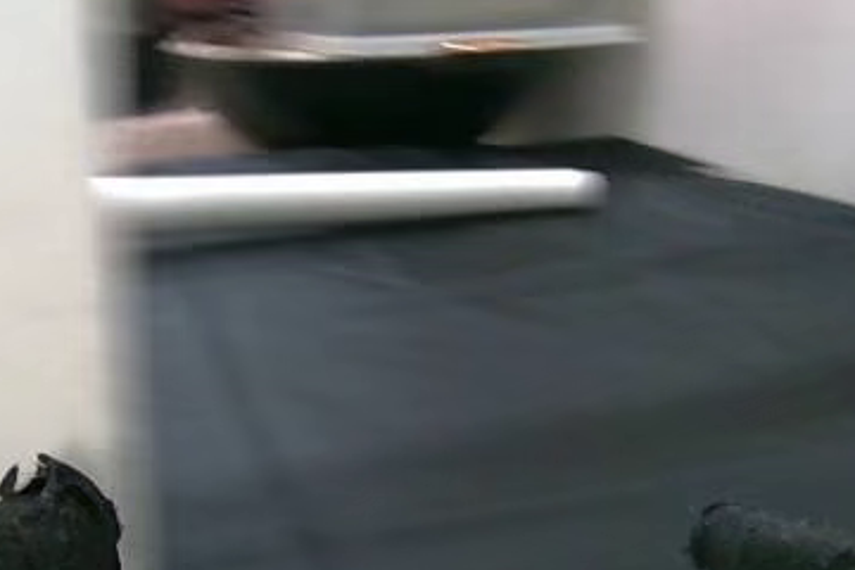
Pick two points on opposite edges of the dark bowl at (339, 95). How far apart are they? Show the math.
True size: about 28.7 cm
Edges: (196, 90), (512, 103)
Size in the image = sqrt((512 - 196)^2 + (103 - 90)^2) = 316 px
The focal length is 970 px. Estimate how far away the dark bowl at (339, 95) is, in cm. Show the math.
Depth = focal length * true size / size in the image = 970 * 28.7 / 316 = 88.1 cm
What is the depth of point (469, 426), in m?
0.367
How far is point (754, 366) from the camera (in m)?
0.427
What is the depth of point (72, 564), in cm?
9.0
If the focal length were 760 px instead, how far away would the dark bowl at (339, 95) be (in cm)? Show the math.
Depth = focal length * true size / size in the image = 760 * 28.7 / 316 = 69.0 cm
